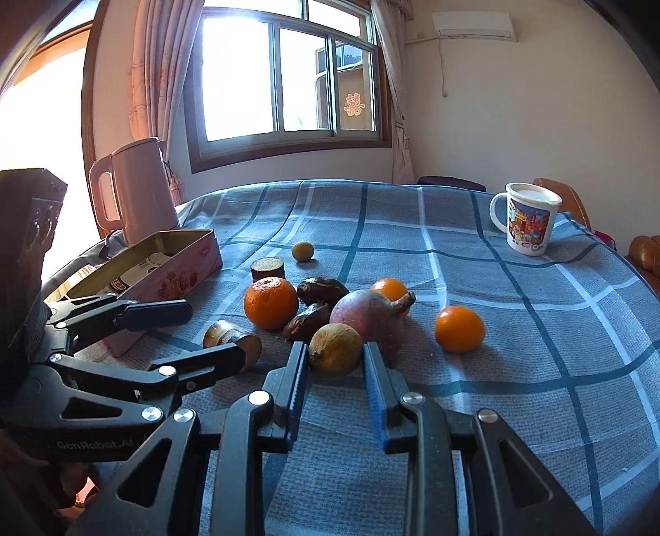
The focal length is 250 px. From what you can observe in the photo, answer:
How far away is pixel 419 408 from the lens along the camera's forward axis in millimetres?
71

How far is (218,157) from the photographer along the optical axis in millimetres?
1115

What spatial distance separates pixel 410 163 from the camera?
2.196 m

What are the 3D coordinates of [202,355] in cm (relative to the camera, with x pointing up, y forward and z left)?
(-3.4, 10.8, 6.3)

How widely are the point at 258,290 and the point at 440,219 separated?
339 mm

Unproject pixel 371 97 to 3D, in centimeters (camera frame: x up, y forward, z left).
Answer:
(172.3, 184.8, -35.2)

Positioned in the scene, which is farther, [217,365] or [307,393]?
[307,393]

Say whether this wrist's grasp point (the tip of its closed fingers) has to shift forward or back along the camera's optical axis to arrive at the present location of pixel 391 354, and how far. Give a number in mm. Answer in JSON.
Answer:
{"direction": "forward", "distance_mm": 26}

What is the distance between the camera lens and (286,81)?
4.191 feet

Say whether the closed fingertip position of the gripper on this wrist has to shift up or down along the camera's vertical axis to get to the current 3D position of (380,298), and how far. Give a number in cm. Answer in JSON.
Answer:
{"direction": "up", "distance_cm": 2.7}

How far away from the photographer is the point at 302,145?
58.10 inches

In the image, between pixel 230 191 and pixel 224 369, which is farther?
pixel 230 191

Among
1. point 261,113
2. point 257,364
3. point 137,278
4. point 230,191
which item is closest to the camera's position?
point 257,364

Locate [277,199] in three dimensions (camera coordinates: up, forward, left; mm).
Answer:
(170, 480, 111)

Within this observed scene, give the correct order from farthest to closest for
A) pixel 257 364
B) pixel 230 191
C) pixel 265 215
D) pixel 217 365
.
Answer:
pixel 230 191 > pixel 265 215 > pixel 257 364 > pixel 217 365

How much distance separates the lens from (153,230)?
42.7 centimetres

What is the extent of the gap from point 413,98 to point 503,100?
3.041 feet

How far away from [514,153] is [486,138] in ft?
0.956

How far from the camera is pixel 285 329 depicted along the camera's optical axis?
177 millimetres

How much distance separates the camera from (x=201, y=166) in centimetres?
106.6

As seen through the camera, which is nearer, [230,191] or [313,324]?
[313,324]

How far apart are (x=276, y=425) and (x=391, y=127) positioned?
8.477 ft

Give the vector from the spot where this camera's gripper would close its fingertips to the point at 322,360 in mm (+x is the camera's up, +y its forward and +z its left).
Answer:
(1, -17, 6)

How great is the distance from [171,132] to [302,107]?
1.019 metres

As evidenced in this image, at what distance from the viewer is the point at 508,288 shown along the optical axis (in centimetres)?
23.8

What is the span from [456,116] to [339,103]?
3.792 feet

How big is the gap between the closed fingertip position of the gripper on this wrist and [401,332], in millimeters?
52
